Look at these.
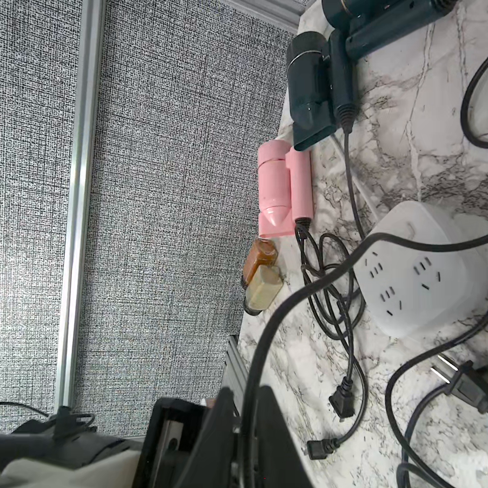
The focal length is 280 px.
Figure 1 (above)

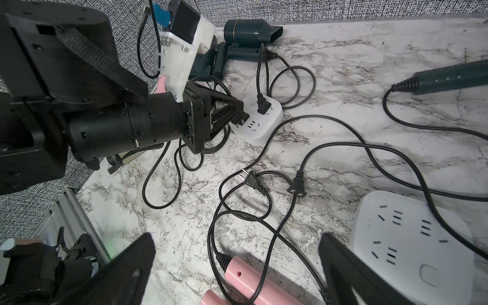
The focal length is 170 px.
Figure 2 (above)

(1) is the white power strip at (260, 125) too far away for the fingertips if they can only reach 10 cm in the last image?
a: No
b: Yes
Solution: b
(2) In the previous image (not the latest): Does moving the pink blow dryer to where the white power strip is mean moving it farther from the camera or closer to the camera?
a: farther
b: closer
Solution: b
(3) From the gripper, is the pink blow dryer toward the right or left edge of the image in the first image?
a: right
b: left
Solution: a
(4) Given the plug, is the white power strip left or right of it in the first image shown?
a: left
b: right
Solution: b
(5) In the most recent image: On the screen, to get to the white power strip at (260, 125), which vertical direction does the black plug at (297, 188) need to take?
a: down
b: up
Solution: b
